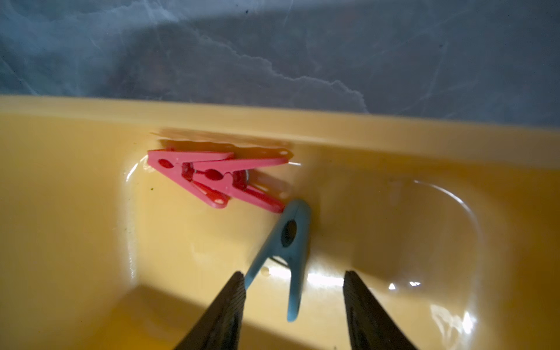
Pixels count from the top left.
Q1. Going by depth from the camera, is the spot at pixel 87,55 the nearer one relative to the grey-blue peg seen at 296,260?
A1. Nope

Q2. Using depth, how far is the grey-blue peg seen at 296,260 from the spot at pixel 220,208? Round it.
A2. 5 cm

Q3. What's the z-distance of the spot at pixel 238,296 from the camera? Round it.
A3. 9 cm

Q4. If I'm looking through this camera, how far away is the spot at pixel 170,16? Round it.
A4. 12 cm

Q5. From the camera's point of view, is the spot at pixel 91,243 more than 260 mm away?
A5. Nope

